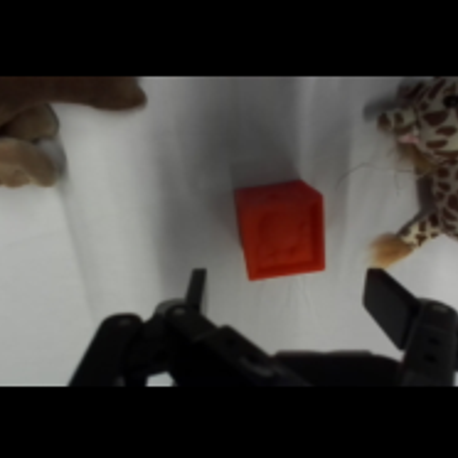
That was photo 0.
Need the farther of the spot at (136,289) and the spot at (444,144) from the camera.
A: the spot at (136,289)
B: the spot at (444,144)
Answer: A
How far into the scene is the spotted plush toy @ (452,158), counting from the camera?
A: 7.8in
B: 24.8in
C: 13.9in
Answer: A
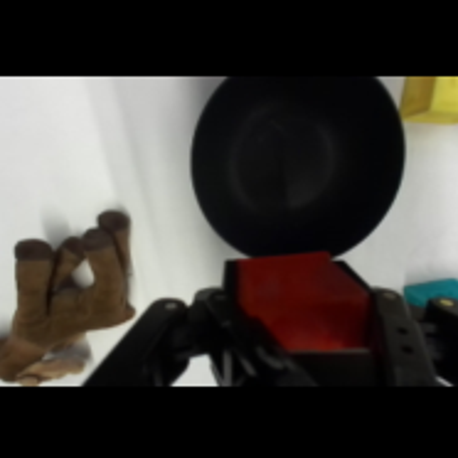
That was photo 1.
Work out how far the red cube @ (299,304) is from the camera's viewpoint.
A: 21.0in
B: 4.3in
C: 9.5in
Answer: B
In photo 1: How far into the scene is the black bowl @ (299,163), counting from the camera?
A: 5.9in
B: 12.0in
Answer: B
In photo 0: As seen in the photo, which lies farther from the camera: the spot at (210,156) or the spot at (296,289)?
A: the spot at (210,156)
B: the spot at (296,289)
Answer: B
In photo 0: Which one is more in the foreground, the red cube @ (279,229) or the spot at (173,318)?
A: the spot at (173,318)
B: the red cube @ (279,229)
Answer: A
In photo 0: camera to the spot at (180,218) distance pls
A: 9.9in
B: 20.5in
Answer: A
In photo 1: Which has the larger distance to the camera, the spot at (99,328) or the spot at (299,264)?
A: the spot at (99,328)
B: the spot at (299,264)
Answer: A
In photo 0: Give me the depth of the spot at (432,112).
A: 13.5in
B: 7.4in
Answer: B
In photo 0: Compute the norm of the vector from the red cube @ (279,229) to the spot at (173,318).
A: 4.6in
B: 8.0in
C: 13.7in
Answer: A
